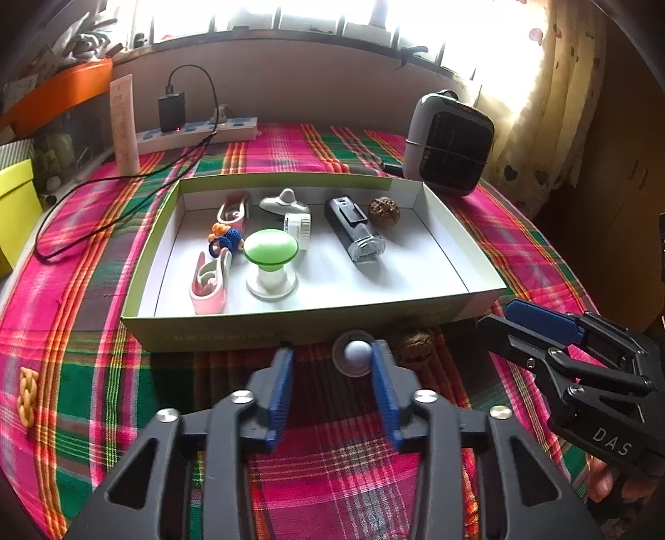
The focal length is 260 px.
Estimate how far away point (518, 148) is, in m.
0.532
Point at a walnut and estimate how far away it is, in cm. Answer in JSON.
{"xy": [383, 212], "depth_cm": 21.6}
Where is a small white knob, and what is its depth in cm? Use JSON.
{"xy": [357, 354], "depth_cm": 12.2}
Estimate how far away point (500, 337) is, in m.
0.108
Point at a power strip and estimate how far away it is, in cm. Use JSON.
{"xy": [195, 130], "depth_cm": 31.6}
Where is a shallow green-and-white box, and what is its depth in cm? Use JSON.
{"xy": [291, 328], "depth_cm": 12.6}
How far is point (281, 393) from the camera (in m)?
0.081
